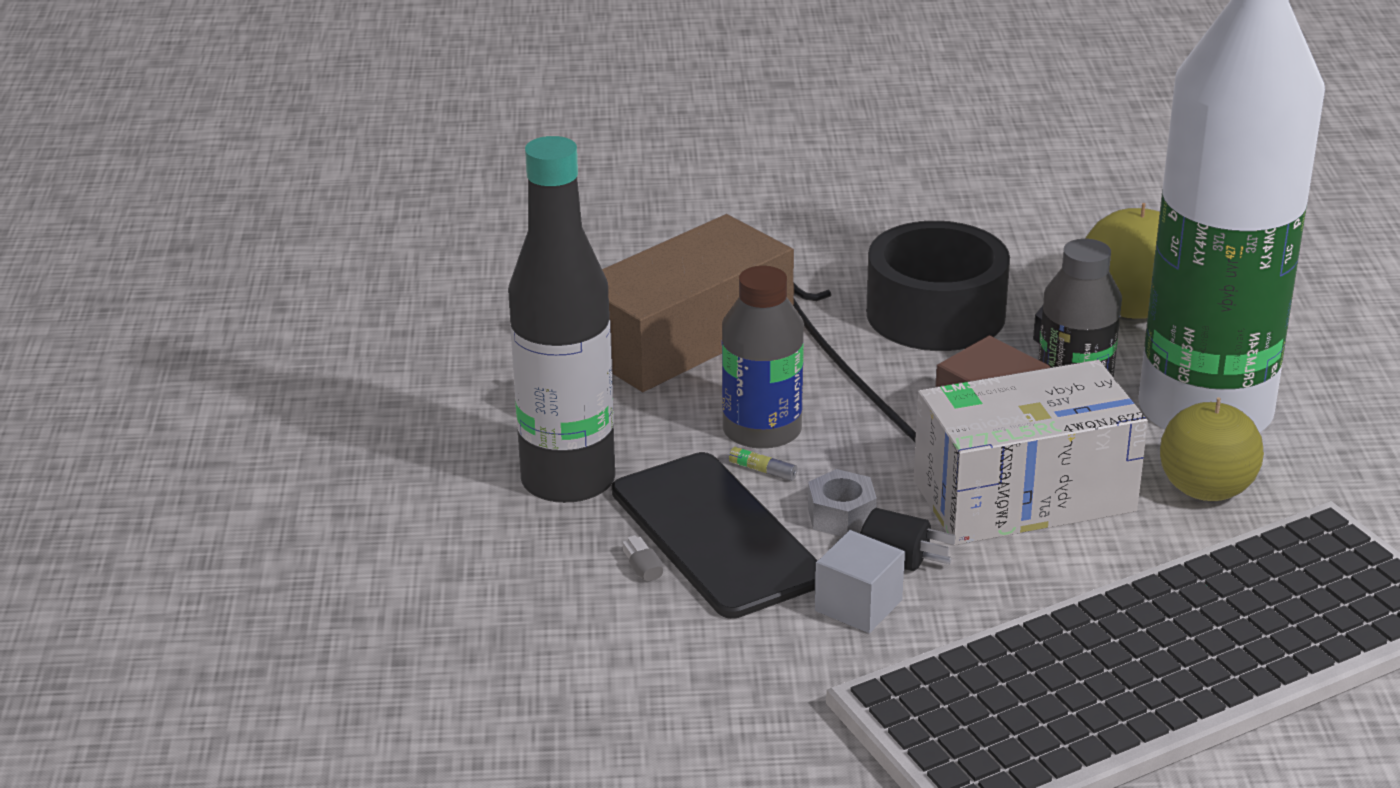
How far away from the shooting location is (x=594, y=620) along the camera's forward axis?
1310mm

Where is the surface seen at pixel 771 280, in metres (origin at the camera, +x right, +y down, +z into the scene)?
(0.045, -0.071, 1.410)

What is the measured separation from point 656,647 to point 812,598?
10.0 centimetres

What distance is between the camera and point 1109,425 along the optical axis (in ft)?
4.426

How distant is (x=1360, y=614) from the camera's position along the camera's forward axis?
1.281 metres

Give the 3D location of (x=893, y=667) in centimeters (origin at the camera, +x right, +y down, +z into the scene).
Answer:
(10.7, 15.1, 125.0)

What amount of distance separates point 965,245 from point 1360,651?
1.499 feet

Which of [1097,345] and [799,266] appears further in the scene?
[799,266]

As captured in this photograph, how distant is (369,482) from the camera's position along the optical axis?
1427 millimetres

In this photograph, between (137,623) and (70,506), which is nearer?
(137,623)

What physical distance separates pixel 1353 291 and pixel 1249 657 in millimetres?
449

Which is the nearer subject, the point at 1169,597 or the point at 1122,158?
the point at 1169,597

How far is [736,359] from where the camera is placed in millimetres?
1423

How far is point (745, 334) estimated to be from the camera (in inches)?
55.61

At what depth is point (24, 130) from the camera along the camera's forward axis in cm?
184.3

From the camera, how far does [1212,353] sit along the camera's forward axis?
4.654 feet

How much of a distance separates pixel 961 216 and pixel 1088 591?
455 mm
